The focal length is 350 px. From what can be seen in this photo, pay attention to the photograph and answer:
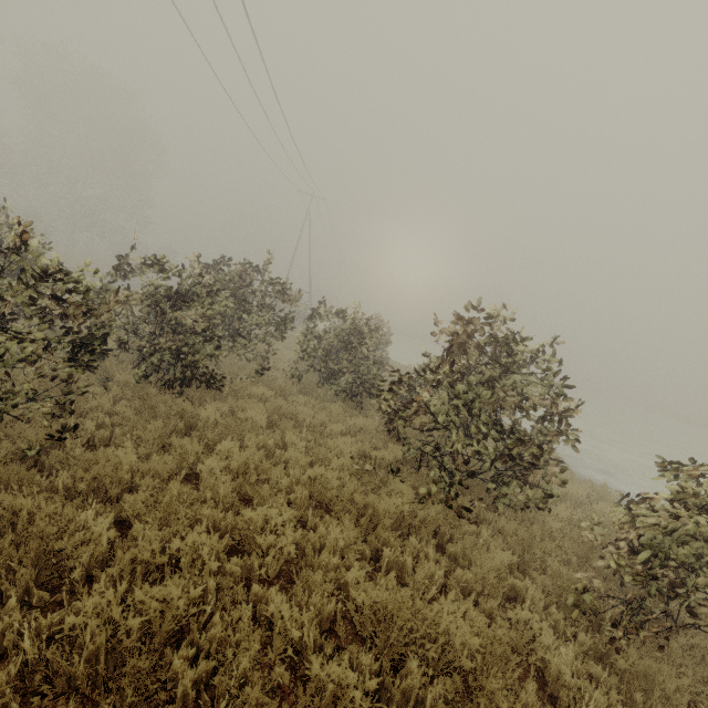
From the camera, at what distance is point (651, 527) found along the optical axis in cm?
418

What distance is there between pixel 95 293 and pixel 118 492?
4.35 m

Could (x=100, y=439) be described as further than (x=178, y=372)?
No

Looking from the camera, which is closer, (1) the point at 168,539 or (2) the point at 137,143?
(1) the point at 168,539

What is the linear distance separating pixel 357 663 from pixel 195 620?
157cm

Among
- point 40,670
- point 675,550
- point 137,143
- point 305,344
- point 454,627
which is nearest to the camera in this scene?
point 40,670

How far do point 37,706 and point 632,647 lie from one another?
5397 mm

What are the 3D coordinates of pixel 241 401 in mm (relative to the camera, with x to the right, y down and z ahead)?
(-2469, 1034, 7785)

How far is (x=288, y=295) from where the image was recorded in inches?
368

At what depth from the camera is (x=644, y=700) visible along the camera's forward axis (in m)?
3.63

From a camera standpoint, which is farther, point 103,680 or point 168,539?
point 168,539

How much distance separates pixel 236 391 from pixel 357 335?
3928mm

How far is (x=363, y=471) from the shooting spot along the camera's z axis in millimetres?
7348

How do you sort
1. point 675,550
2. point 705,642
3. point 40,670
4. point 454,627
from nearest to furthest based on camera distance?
1. point 40,670
2. point 454,627
3. point 675,550
4. point 705,642

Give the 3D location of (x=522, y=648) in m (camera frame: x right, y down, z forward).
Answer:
(1.96, 3.43, 4.12)

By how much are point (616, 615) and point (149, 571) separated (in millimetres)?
6120

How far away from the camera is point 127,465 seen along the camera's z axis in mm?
4965

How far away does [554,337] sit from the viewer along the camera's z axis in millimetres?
6289

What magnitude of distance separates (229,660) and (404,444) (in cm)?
571

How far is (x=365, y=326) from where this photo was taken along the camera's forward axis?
11188 millimetres

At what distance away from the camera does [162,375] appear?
812cm
